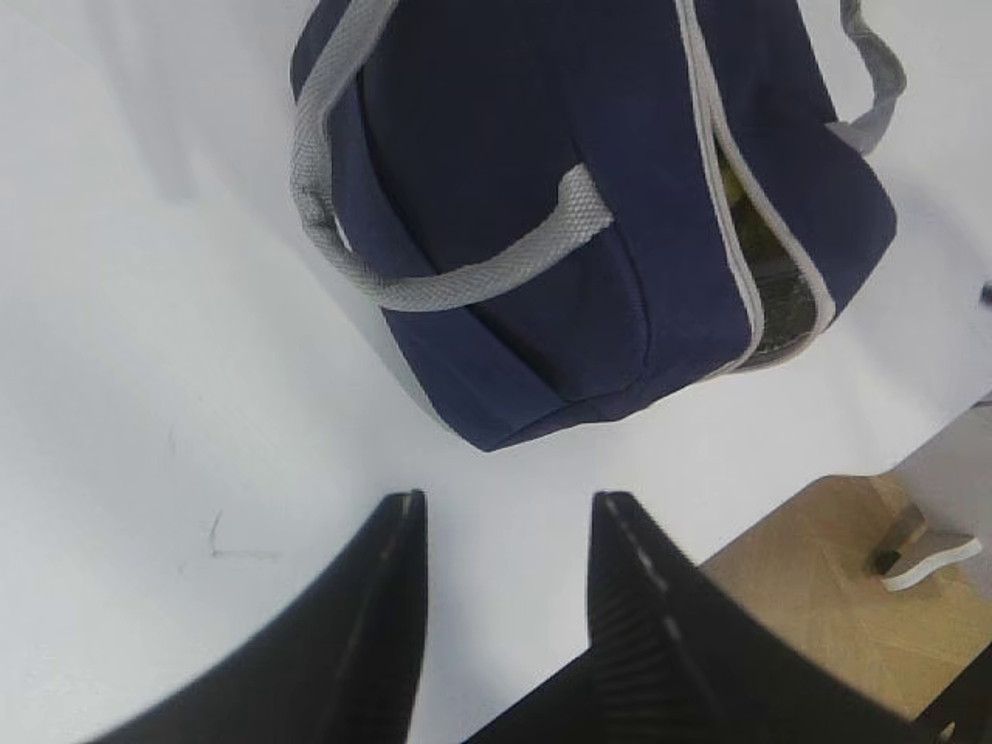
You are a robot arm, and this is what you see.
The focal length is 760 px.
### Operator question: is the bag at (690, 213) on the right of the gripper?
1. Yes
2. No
1.

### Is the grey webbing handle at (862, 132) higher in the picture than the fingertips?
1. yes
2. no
1.

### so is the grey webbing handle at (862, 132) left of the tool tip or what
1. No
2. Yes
1.

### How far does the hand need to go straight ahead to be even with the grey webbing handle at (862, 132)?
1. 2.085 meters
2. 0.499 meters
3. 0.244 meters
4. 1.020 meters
3.

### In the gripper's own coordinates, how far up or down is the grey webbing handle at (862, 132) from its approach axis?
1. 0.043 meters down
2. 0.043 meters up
2.

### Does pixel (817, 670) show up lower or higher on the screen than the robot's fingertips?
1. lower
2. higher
1.

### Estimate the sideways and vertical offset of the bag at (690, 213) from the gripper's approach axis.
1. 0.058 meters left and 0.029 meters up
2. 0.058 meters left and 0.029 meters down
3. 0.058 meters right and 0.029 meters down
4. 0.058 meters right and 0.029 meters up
4.

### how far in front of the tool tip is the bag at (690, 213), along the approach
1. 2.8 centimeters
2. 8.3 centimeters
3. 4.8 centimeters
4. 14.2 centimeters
4.

